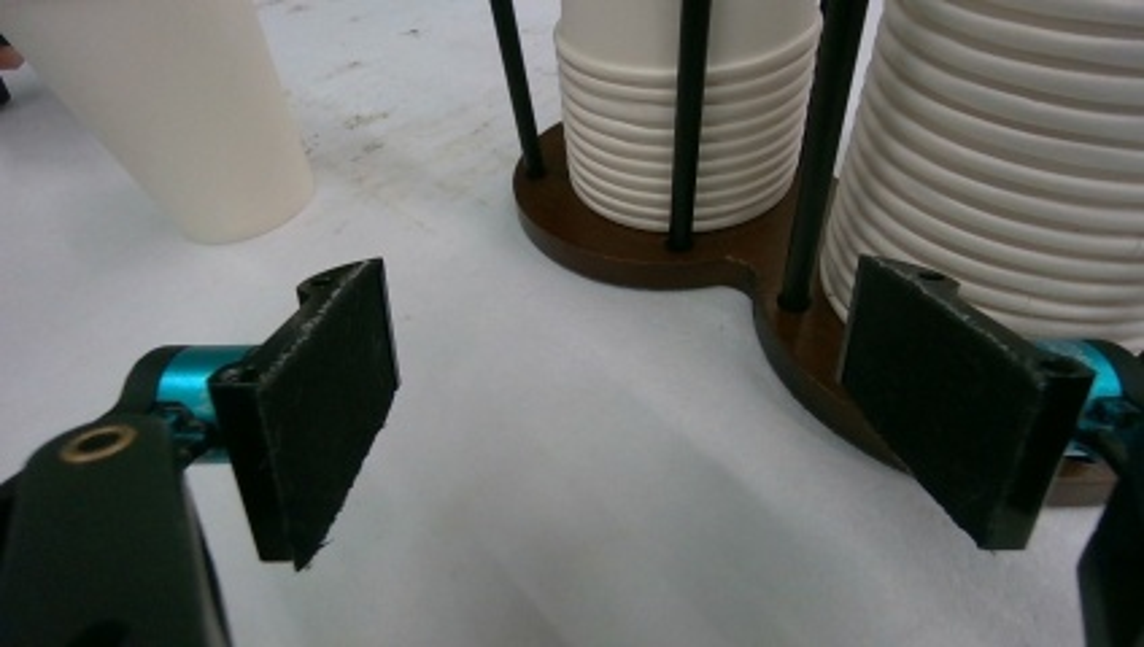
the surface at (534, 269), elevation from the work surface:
0.0 inches
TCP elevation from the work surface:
1.4 inches
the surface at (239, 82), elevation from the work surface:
2.1 inches
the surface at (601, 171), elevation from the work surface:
1.1 inches
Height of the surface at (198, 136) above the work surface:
1.6 inches
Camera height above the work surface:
4.8 inches
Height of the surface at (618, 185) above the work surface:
1.0 inches
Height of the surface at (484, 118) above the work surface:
0.0 inches
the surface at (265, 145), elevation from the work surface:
1.2 inches
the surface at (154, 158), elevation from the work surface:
1.5 inches
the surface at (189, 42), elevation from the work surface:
2.7 inches
